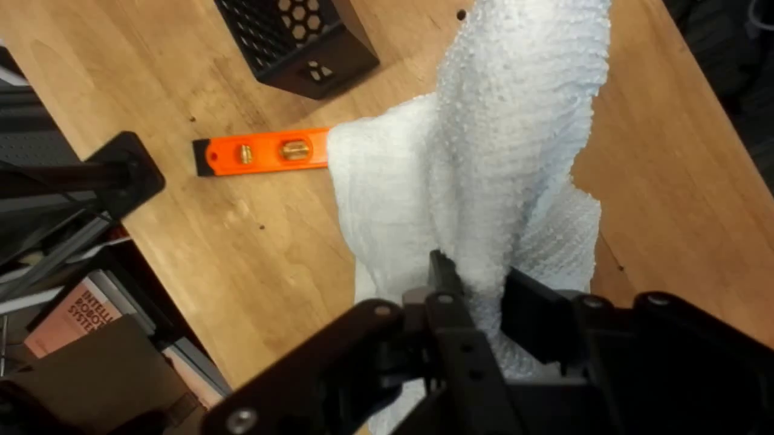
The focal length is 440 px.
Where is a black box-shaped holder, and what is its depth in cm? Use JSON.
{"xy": [310, 52], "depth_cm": 32.3}
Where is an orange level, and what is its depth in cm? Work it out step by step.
Pixel: (273, 151)
Endpoints: (260, 133), (263, 171)
Size in the image = sqrt((263 - 260)^2 + (171 - 133)^2) = 38 px
Real size ≈ 3.9 cm
Depth = focal length * real size / size in the image = 440 * 3.9 / 38 = 45.2 cm
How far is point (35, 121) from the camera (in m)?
1.199
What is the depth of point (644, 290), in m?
0.439
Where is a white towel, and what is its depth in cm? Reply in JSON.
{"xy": [450, 167], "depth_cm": 15.9}
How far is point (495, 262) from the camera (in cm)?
15.1
